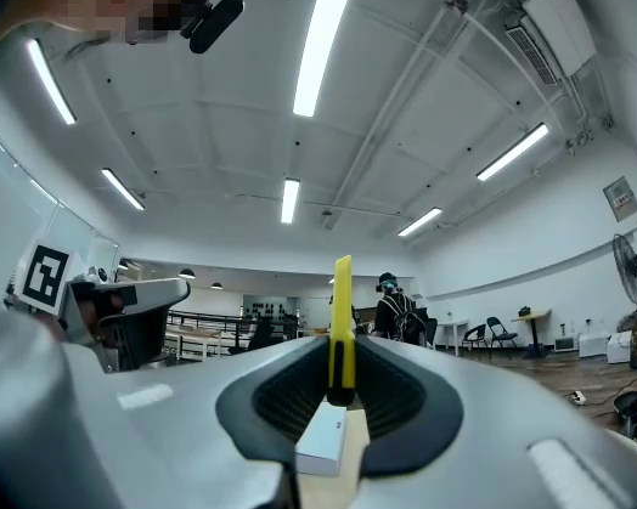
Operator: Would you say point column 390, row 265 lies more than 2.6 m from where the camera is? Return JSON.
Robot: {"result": true}
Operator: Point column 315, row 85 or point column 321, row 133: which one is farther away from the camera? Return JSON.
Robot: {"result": "point column 321, row 133"}
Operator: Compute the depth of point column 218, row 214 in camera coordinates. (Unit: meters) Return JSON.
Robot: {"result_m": 4.31}
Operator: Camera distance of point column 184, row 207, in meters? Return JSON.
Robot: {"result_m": 4.11}
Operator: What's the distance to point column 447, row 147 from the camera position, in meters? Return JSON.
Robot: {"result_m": 2.24}
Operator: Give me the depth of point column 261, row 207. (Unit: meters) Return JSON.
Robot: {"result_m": 4.36}
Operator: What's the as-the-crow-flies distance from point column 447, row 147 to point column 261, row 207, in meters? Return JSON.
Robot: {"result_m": 4.11}
